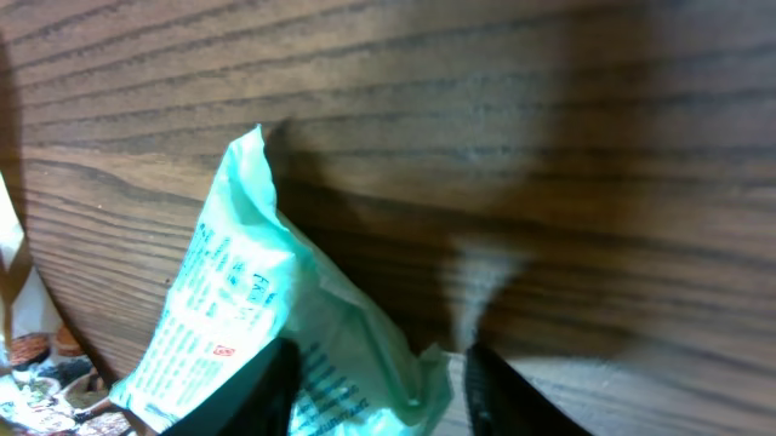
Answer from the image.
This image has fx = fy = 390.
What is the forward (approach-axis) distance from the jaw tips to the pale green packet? 0.2 in
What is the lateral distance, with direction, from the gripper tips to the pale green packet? left 1.2 in
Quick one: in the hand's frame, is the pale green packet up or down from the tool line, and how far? up 0.7 in
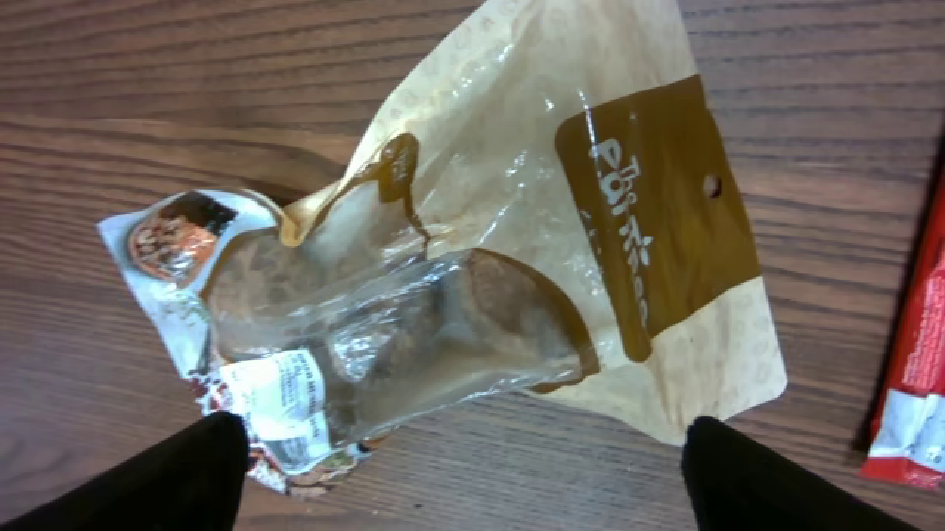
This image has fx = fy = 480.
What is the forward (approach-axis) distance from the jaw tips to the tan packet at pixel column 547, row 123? 2.4 in
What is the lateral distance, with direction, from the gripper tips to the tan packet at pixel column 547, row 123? right 0.8 in
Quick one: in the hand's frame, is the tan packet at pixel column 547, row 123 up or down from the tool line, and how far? up 2.1 in
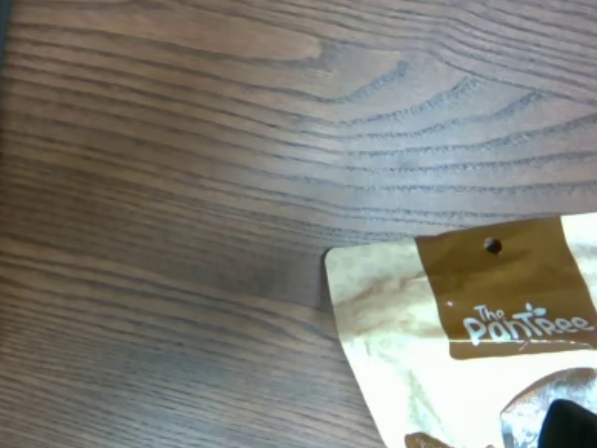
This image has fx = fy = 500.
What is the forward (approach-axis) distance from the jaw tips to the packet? 4.3 in
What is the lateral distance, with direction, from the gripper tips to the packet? right 4.2 in
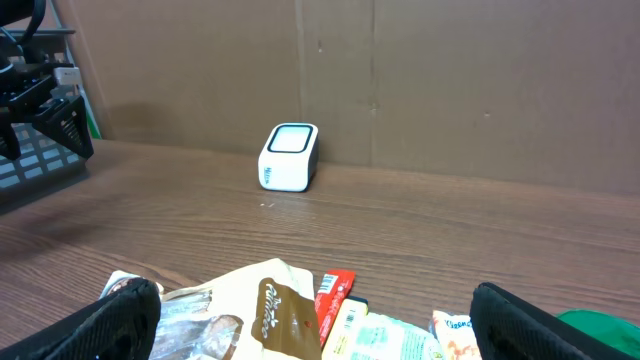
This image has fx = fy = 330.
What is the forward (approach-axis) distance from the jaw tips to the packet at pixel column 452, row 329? 4.7 in
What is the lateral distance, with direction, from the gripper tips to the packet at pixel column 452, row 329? right 4.4 in
